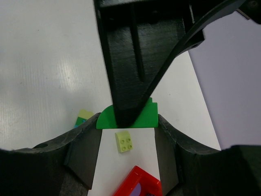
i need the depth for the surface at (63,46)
40.2 centimetres
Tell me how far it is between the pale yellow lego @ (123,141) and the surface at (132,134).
4.1 centimetres
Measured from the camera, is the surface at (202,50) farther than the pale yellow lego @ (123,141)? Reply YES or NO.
YES
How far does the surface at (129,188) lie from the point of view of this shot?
33.4 centimetres
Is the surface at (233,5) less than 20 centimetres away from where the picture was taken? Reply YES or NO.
YES
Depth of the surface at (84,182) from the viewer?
9.9 centimetres
